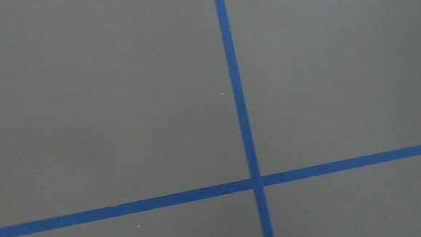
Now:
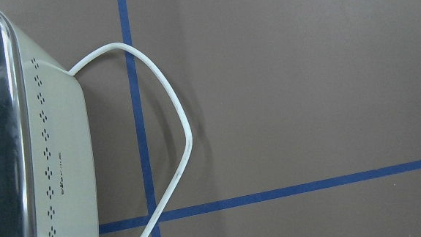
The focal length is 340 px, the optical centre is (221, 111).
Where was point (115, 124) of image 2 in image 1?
out of view
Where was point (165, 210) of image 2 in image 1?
out of view
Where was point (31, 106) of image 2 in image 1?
out of view
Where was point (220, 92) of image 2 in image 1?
out of view
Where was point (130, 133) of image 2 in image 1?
out of view
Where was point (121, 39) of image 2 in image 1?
out of view
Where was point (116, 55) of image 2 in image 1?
out of view
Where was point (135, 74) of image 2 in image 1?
out of view
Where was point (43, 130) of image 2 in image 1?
out of view
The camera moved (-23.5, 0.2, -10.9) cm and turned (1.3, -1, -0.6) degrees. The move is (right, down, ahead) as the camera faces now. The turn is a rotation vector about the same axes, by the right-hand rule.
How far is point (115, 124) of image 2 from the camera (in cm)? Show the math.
Match in image 1: out of view, so can't triangulate
Depth ~ 39.9 cm
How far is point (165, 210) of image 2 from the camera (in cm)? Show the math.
Match in image 1: out of view, so can't triangulate
Depth ~ 38.8 cm
